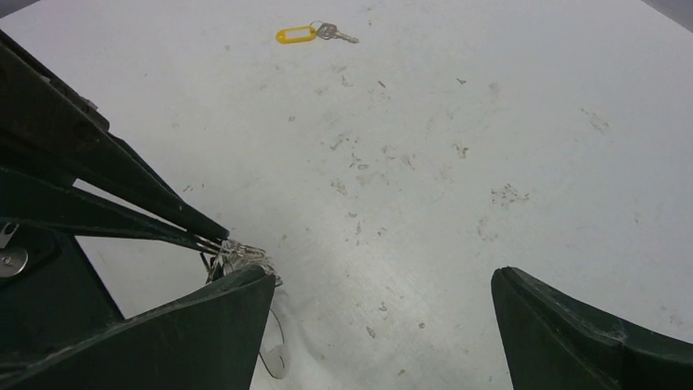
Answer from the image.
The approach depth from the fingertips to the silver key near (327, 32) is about 41.5 centimetres.
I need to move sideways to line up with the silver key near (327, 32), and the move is 7.2 centimetres to the left.
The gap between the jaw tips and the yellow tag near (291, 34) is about 43.8 centimetres.
